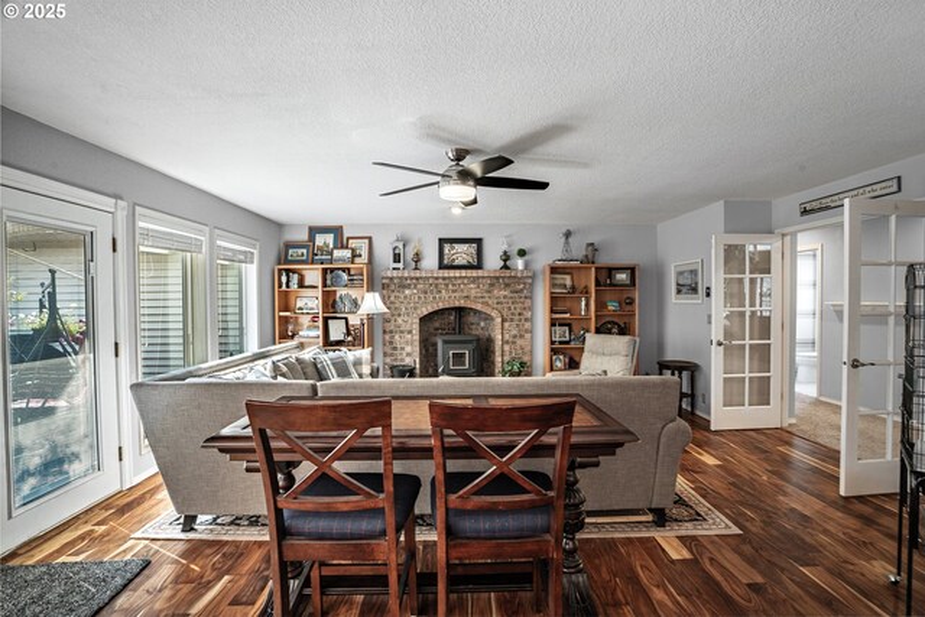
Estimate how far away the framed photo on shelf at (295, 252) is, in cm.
594.1
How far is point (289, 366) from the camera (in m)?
3.643
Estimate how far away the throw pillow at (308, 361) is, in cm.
389.3
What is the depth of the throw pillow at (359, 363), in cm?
464.5
